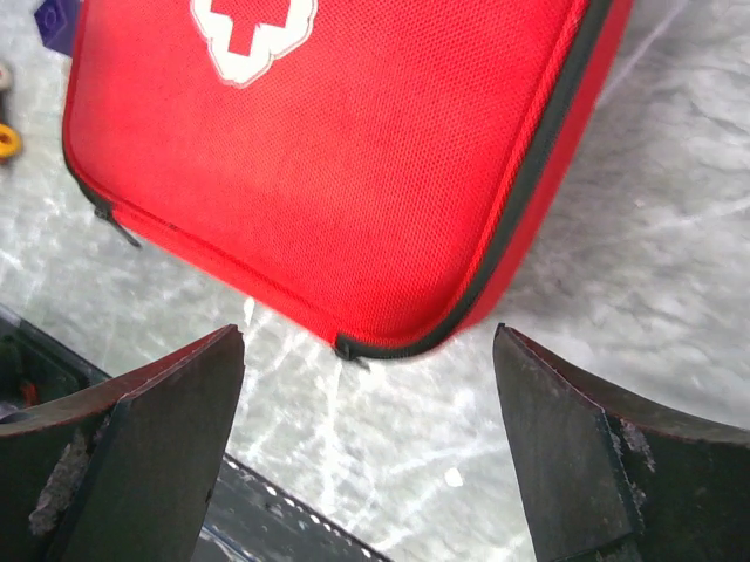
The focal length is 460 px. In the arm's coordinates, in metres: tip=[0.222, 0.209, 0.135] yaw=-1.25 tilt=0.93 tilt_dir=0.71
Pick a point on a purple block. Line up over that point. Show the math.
Purple block: at (61, 34)
Spot straight below the gripper: (409, 323)
Gap right in the image ≈ -0.305 m
Gap up in the image ≈ 0.194 m
Image right, in the arm's axes = (cos(yaw), sin(yaw)) = (cos(-1.25), sin(-1.25)) = (0.315, -0.949)
Image up, in the arm's axes = (-sin(yaw), cos(yaw)) = (0.949, 0.315)
Move = gap right · image right + gap up · image up = -0.305 · (0.315, -0.949) + 0.194 · (0.949, 0.315) = (0.088, 0.351) m
New position = tip + move = (0.222, 0.209) + (0.088, 0.351) = (0.310, 0.560) m
Distance to move = √(0.088² + 0.351²) = 0.362 m
Lined up already (within 0.02 m)? 0.362 ≥ 0.02, so no
